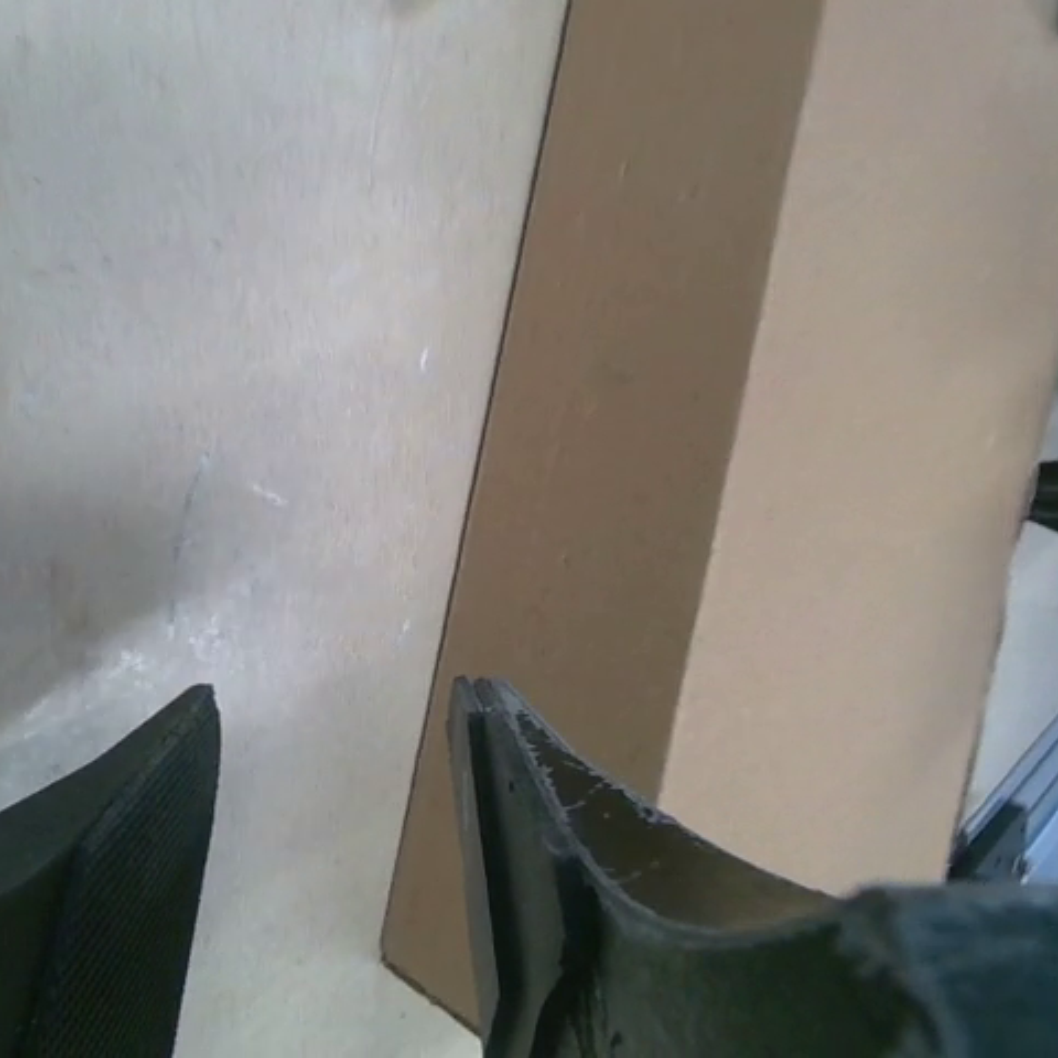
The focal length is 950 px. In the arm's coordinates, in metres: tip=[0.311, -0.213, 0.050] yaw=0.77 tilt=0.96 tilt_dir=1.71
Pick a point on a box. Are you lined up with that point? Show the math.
Box: pixel (816, 175)
Where the gripper would land if lowered vertically: (223, 647)
Gap right in the picture ≈ 0.089 m
Gap up in the picture ≈ 0.089 m
Picture right, in the arm's axes = (cos(yaw), sin(yaw)) = (cos(0.77), sin(0.77)) = (0.718, 0.696)
Picture up, in the arm's axes = (-sin(yaw), cos(yaw)) = (-0.696, 0.718)
Move = gap right * picture right + gap up * picture up = 0.089 * (0.718, 0.696) + 0.089 * (-0.696, 0.718) = (0.002, 0.126) m
Target = tip + move = (0.311, -0.213) + (0.002, 0.126) = (0.313, -0.087) m
Distance to move = sqrt(0.002^2 + 0.126^2) = 0.126 m
Lined up (within 0.02 m)? 0.126 >= 0.02, so no
